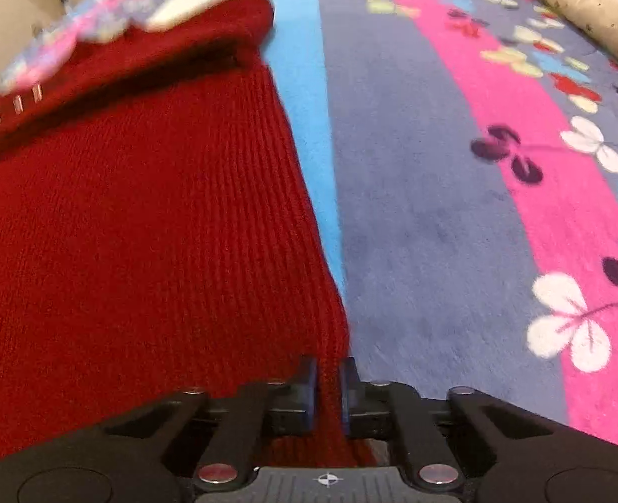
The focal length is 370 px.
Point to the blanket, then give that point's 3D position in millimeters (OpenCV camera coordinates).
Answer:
(458, 191), at (98, -41, 233)

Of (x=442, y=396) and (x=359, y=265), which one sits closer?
(x=442, y=396)

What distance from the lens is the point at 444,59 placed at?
1.136 ft

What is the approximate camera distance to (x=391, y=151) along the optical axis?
258mm

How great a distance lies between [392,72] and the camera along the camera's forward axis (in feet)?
1.07

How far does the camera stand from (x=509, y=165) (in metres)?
0.25

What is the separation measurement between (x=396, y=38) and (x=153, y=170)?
0.31m

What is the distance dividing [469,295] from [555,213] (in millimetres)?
101

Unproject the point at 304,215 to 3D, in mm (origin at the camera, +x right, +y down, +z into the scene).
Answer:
(-2, -20, 210)

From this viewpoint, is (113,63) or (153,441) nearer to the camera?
(153,441)

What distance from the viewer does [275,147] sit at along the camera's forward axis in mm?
249

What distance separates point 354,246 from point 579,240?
15.6 centimetres

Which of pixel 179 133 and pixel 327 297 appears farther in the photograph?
pixel 179 133

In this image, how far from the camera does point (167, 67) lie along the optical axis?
31.6cm

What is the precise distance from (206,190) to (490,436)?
0.21 m

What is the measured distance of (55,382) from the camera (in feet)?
0.49

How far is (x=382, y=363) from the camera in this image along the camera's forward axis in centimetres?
17.4

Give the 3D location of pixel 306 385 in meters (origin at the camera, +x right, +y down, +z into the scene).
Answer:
(-0.001, 0.037, 0.099)
